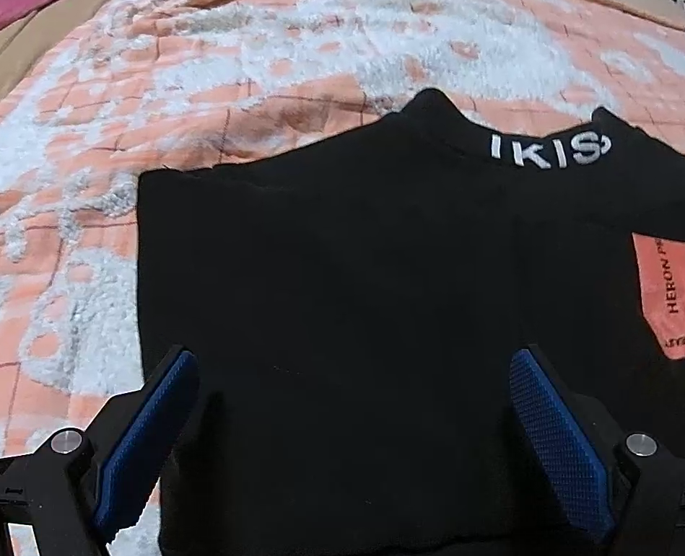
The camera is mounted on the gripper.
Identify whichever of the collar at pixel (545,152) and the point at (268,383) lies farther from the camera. The collar at pixel (545,152).
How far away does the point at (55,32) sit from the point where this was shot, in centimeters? 38.1 centimeters.
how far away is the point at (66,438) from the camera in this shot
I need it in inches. 2.8 inches.
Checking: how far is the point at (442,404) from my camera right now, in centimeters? 14.2 centimeters.
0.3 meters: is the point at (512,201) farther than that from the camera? No.
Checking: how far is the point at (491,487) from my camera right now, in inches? 4.9 inches.
